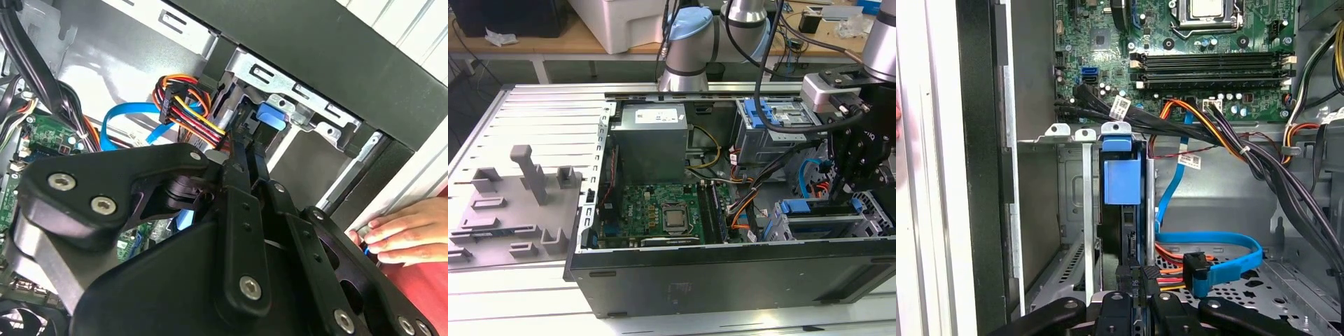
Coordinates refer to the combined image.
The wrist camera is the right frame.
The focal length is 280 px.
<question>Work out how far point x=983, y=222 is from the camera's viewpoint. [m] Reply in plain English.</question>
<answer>0.154 m from the camera.</answer>
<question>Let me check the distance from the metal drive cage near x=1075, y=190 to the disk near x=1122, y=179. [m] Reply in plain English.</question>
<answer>Close to 0.170 m.</answer>
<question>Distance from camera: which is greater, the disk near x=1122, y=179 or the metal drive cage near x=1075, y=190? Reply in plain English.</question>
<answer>The farther one is the metal drive cage.</answer>
